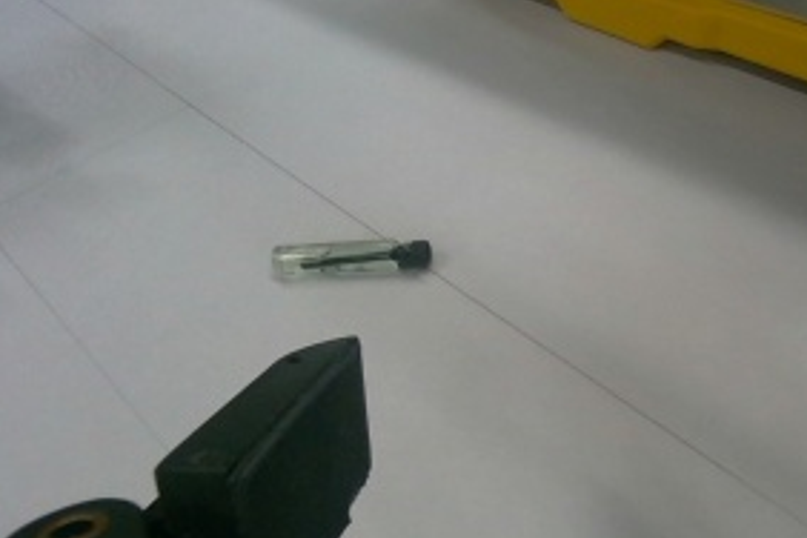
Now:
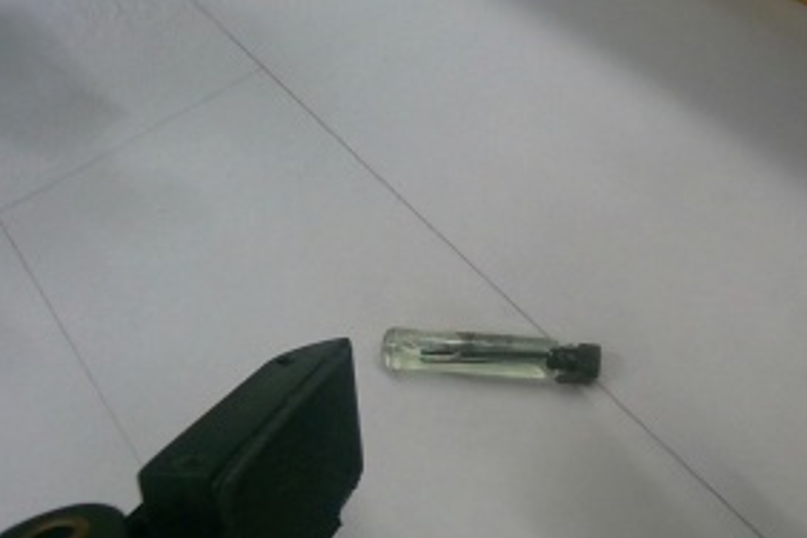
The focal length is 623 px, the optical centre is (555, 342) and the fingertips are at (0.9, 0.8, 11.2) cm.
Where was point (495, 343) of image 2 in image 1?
[351, 249]
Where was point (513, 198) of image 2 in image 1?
[375, 168]
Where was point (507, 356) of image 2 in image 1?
[362, 258]
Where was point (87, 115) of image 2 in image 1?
[50, 145]
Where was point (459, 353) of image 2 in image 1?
[327, 260]
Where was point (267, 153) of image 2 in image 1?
[192, 158]
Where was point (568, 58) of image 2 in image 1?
[423, 78]
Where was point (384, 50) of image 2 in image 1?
[284, 85]
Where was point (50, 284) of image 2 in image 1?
[20, 256]
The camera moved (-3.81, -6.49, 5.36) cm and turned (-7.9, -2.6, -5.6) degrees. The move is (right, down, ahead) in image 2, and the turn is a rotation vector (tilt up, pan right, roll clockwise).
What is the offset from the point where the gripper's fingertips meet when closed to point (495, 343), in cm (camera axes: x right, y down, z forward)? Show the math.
In image 1: (351, 249)
Lens distortion: small
Corrected for the turn = (351, 249) rotated by (7.9, 2.6, 5.6) degrees = (390, 142)
Shift in y = 142 - 343 = -201 px
Pixels from centre = 142 - 342 = -200 px
Depth = (focal length × move down - pixels from centre × move ahead) / shift = (623 × (-6.49) - (-200) × 5.36) / (-201) = (-4043.27 - (-1072)) / (-201) = -2971.27 / (-201) = 14.8 cm
Right of the camera = (x - centre x) × depth / focal length = (495 - 555) × 14.8 / 623 = -1.4 cm
Down from the camera = (y - centre y) × depth / focal length = (343 - 342) × 14.8 / 623 = 0.0 cm
From the fingertips = (right, down, depth) - fingertips = (-1.4, 0.0, 14.8) - (0.9, 0.8, 11.2) = (-2.3, -0.8, 3.6) cm
Between the fingers? no
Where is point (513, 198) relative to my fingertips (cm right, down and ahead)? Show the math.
In image 1: (375, 168)
Lens distortion: small
Corrected for the turn = (375, 168) rotated by (7.9, 2.6, 5.6) degrees = (420, 57)
Shift in y = 57 - 198 = -141 px
Pixels from centre = 57 - 342 = -285 px
Depth = (focal length × move down - pixels from centre × move ahead) / shift = (623 × (-6.49) - (-285) × 5.36) / (-141) = (-4043.27 - (-1527.6)) / (-141) = -2515.67 / (-141) = 17.8 cm
Right of the camera = (x - centre x) × depth / focal length = (513 - 555) × 17.8 / 623 = -1.2 cm
Down from the camera = (y - centre y) × depth / focal length = (198 - 342) × 17.8 / 623 = -4.1 cm
From the fingertips = (right, down, depth) - fingertips = (-1.2, -4.1, 17.8) - (0.9, 0.8, 11.2) = (-2.1, -4.9, 6.6) cm
Between the fingers? no
